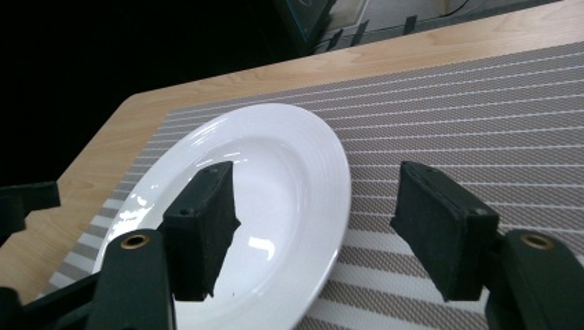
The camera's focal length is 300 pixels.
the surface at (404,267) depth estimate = 6 in.
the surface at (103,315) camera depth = 2 in.
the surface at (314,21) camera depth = 62 in.
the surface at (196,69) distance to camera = 56 in.
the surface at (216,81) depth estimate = 17 in.
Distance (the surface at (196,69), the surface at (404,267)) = 58 in.
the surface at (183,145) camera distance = 11 in.
